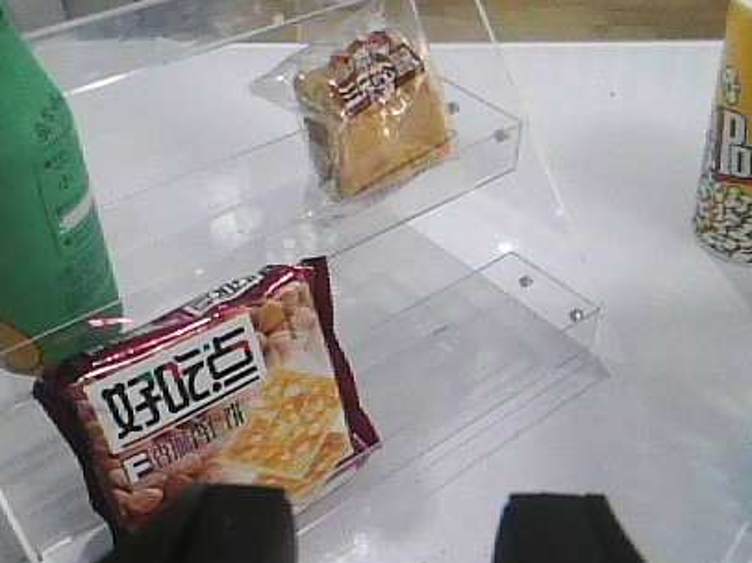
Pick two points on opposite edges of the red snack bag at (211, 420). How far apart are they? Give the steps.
Physical size ≈ 13.6 cm
Edge pixels: (86, 481), (343, 358)
Apparent size = √((343 - 86)² + (481 - 358)²) = 285 px
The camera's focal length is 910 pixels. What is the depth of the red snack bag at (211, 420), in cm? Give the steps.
Distance from the camera = focal length × physical size / apparent size = 910 × 13.6 / 285 = 43.4 cm
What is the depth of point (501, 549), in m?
0.109
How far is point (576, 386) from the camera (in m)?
0.555
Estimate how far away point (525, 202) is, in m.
0.701
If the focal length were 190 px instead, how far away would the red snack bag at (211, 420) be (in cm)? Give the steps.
Distance from the camera = focal length × physical size / apparent size = 190 × 13.6 / 285 = 9.1 cm
